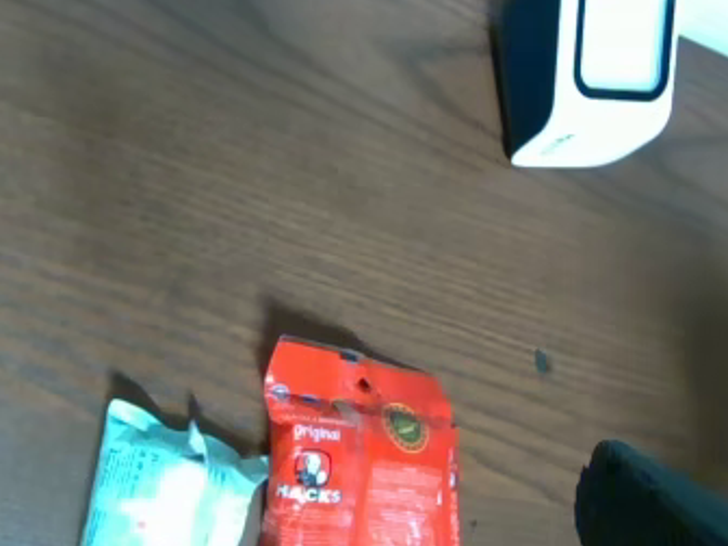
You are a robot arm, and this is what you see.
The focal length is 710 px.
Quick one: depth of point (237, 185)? About 38.1cm.
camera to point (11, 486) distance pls About 31.1cm.
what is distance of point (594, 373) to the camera About 47.0cm.
